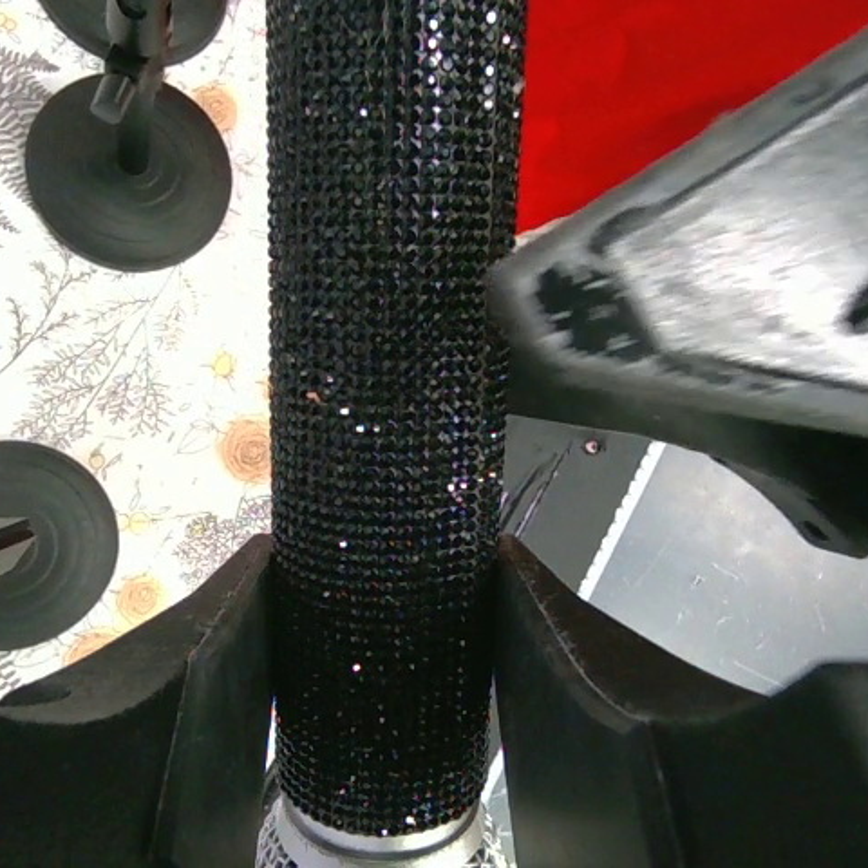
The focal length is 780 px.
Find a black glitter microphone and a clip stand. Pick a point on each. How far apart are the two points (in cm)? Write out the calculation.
Black glitter microphone: pixel (391, 71), depth ≈ 9.8 cm
Clip stand: pixel (125, 143), depth ≈ 40.0 cm
Offset across the image ≈ 17.8 cm
Depth offset = 40.0 − 9.8 = 30.2 cm
Straight-line distance = √(offset across the image² + depth offset²) = √(17.8² + 30.2²) = 35.1 cm
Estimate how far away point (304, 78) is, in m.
0.102
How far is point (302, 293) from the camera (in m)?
0.109
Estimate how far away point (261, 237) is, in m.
0.473
